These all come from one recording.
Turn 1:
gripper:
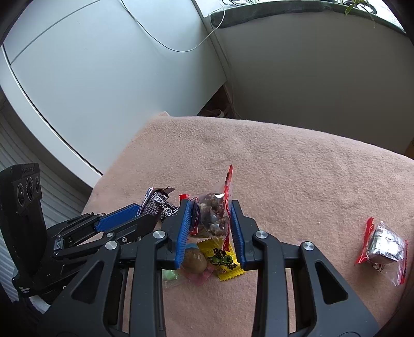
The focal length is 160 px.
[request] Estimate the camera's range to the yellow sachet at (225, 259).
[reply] about 119 mm
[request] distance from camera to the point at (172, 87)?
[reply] about 440 mm
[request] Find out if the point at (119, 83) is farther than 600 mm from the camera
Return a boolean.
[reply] false
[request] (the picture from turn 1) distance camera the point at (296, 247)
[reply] about 68 mm
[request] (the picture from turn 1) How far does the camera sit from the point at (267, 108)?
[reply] about 657 mm
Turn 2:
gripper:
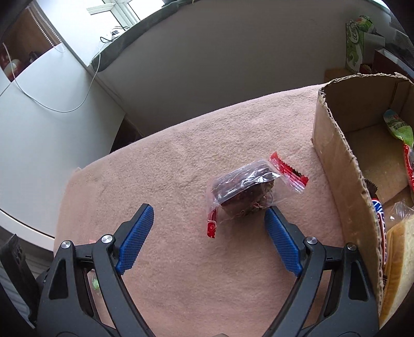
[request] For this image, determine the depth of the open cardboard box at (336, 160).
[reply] about 74 mm
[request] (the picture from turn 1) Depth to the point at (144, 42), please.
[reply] about 317 mm
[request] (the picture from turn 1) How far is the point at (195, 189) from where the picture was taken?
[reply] about 197 mm
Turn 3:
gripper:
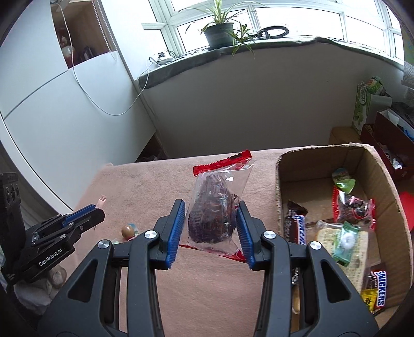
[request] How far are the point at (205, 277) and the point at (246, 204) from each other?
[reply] about 128 mm
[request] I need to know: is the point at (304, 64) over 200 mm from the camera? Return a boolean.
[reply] true
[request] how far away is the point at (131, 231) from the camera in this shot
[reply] about 249 mm
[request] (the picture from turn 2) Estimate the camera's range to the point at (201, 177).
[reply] about 159 mm
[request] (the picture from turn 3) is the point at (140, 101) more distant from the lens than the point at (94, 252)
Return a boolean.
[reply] true
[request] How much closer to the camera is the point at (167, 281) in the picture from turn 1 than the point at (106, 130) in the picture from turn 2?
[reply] 420 mm
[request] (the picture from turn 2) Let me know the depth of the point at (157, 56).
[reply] about 461 mm
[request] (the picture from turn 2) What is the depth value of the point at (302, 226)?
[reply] about 101 mm
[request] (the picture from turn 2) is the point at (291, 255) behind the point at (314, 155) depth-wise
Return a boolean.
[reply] false
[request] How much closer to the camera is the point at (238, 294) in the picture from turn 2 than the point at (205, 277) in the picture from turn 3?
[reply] 81 mm
